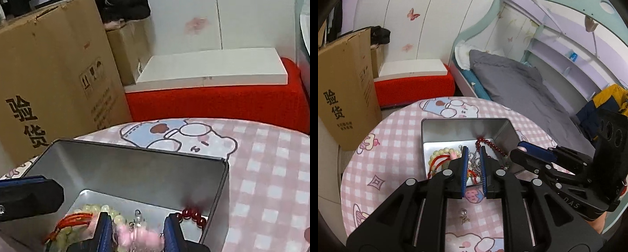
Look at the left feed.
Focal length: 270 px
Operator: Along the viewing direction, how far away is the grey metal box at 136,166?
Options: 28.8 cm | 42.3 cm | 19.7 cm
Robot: 19.7 cm
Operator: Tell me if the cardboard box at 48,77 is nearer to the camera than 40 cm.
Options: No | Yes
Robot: No
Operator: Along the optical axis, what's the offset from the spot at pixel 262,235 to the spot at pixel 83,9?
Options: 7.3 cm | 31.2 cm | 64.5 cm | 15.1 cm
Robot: 64.5 cm
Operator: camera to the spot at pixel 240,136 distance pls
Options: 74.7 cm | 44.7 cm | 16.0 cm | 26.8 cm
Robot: 26.8 cm
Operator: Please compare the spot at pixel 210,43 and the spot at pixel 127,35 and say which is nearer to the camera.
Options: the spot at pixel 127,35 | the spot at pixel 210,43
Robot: the spot at pixel 127,35
